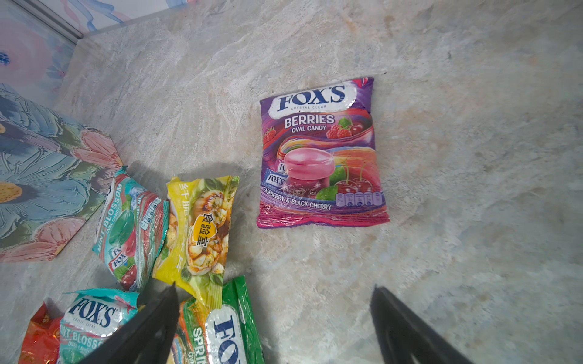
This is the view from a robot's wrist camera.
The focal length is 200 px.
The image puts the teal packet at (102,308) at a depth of 26 centimetres.
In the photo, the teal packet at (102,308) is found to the left of the gripper.
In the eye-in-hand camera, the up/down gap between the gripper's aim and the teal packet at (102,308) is 16 centimetres down.
